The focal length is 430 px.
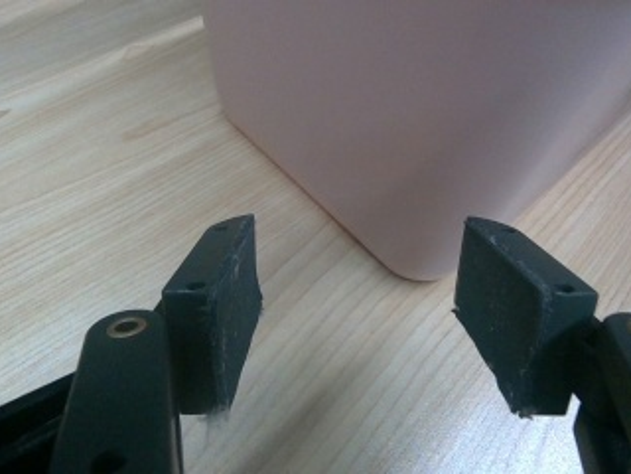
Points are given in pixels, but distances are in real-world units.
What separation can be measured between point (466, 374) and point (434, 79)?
104mm

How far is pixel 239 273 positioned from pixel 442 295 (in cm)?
10.6

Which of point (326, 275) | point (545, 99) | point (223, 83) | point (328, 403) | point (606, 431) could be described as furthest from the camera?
point (223, 83)

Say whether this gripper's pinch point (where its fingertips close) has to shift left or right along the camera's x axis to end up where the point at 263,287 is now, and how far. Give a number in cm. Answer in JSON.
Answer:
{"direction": "left", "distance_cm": 3.1}

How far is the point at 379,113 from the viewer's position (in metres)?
0.126

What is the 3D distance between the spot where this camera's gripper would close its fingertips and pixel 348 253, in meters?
0.065

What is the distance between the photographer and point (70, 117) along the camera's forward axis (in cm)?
21.4

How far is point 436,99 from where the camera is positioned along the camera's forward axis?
0.108 metres

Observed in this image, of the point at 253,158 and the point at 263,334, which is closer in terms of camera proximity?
the point at 263,334

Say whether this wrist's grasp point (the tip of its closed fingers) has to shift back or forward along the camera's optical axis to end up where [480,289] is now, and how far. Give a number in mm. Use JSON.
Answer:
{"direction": "back", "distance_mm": 19}

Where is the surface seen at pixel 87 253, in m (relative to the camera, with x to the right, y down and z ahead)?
(-0.092, 0.007, 0.172)

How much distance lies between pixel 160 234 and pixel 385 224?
3.66 inches

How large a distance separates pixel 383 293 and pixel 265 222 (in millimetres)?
59

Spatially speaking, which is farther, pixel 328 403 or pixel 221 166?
pixel 221 166

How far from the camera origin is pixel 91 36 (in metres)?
0.252

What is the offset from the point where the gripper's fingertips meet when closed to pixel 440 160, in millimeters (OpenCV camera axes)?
(24, -29, 6)

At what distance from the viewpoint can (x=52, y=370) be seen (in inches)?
5.77

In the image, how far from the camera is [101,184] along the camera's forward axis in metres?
0.192

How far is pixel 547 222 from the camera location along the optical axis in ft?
0.637

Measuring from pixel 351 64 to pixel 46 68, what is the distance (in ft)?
0.649

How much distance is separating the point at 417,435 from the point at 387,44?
0.120 meters

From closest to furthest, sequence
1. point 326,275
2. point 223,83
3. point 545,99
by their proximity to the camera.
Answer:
point 545,99 < point 326,275 < point 223,83

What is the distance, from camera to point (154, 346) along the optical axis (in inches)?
2.59

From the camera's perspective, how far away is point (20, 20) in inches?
10.13

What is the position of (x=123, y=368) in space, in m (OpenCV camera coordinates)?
(-0.028, 0.019, 0.061)

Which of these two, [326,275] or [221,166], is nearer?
[326,275]

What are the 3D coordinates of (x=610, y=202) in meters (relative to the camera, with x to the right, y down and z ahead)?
(0.141, -0.017, 0.202)
